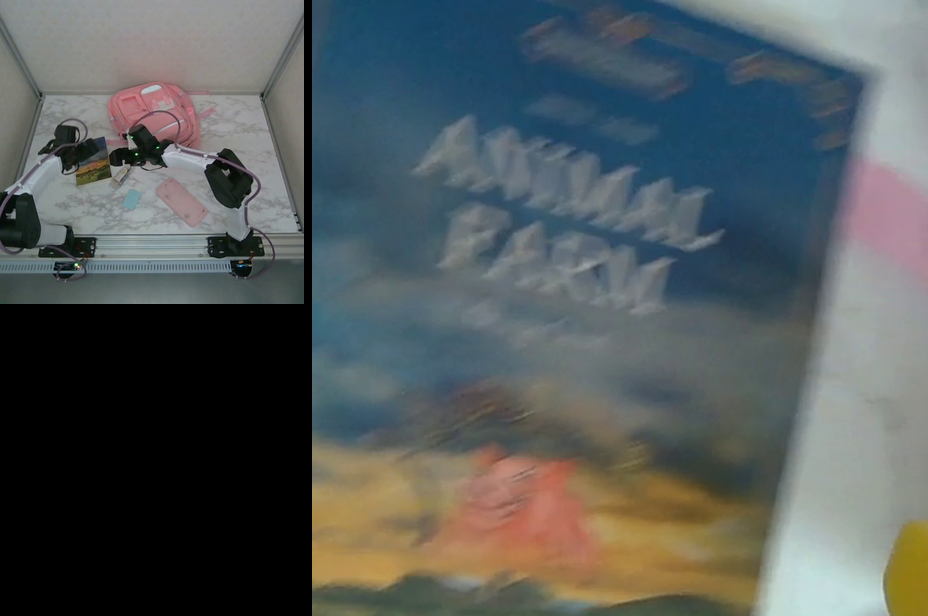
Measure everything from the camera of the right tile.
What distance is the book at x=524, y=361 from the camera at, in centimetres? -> 18 centimetres
